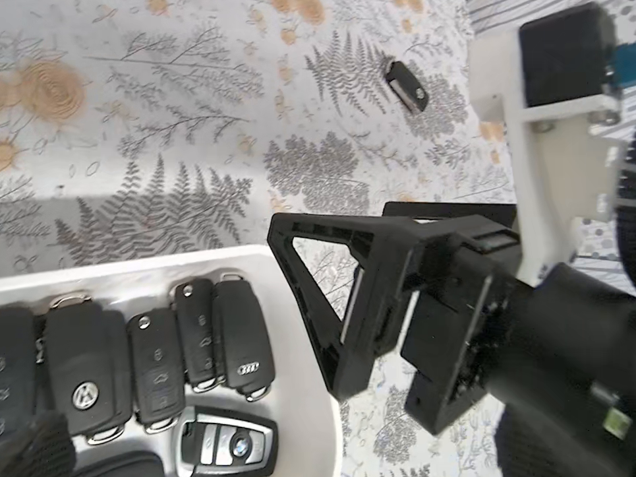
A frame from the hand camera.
To center the gripper on the key @ (153,327), go left or right?

Left

Next target the chrome-ended fob @ (227,443): what gripper-frame move gets the fingertips there? Roughly is fine.

Left: 3 cm, down: 20 cm, forward: 13 cm

From the camera, how far is the key @ (153,327)? Roughly is fine.

Roughly 29 cm

